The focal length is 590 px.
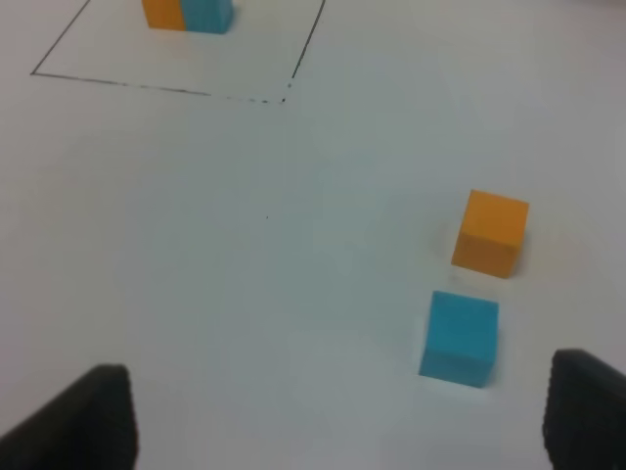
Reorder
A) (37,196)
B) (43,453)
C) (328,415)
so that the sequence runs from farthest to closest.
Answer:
(37,196) > (328,415) > (43,453)

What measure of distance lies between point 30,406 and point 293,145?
0.29 m

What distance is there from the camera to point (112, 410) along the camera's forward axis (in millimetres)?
108

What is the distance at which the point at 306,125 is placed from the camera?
0.54m

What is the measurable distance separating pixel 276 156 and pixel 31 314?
0.751 ft

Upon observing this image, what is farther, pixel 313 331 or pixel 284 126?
pixel 284 126

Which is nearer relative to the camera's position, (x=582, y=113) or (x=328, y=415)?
(x=328, y=415)

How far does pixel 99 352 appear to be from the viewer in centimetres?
40.0

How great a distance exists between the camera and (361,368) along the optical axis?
15.19 inches

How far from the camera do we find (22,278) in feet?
1.44

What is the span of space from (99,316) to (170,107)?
0.23 meters

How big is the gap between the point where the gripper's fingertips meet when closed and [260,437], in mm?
258

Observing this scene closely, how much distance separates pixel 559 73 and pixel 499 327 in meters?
0.29

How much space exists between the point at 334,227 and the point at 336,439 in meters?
0.17

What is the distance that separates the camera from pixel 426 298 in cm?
41.8

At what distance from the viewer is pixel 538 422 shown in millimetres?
360

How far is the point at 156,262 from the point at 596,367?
0.38m

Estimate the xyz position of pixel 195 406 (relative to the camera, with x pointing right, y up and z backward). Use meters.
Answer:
(-0.073, -0.105, -0.373)

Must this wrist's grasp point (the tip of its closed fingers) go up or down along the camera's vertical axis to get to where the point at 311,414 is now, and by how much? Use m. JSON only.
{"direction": "down", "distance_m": 0.078}

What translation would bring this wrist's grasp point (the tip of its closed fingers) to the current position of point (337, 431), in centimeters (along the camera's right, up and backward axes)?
(1.2, -8.6, -24.1)

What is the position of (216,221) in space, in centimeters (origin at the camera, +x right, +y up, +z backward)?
(-7.5, 1.4, -46.9)

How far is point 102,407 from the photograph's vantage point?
0.340ft

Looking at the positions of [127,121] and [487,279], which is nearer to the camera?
[487,279]

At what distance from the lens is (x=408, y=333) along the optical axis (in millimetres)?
401

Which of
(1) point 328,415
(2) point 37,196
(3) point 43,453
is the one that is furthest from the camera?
(2) point 37,196

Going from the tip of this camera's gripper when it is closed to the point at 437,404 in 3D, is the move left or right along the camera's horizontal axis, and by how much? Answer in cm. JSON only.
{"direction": "right", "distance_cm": 7.4}

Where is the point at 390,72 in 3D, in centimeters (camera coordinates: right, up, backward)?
(7.9, 16.3, -58.2)
